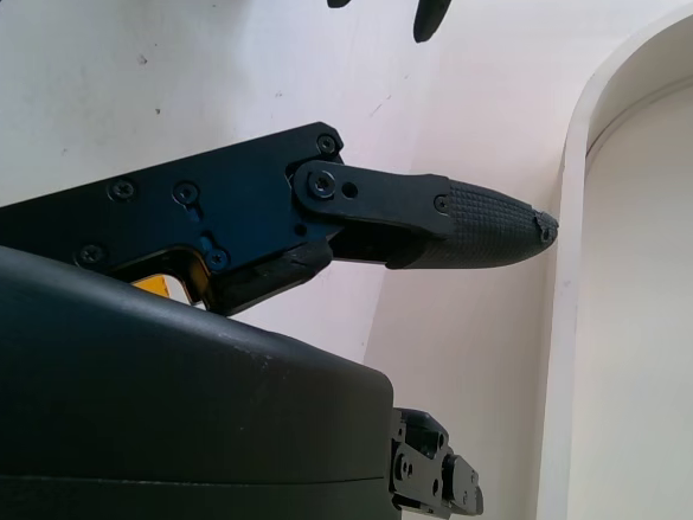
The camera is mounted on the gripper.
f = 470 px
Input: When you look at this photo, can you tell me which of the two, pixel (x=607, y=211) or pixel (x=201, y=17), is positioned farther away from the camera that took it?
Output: Pixel (x=607, y=211).
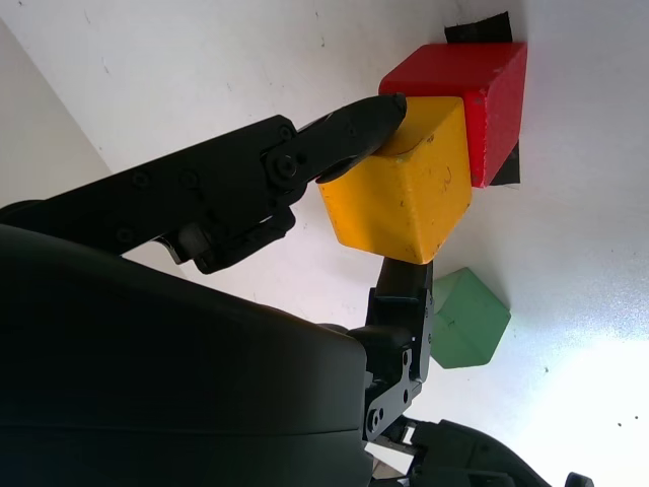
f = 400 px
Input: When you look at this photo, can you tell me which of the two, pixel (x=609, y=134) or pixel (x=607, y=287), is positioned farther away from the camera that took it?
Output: Pixel (x=607, y=287).
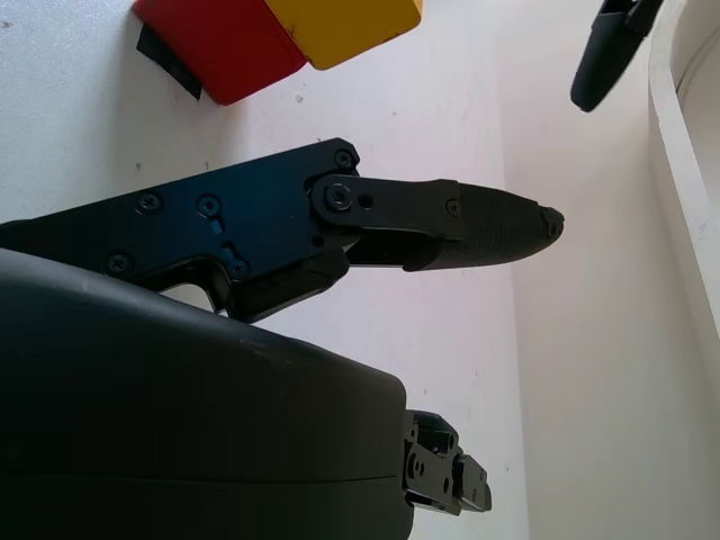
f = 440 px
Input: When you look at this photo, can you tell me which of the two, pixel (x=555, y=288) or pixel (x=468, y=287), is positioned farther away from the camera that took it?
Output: Pixel (x=555, y=288).
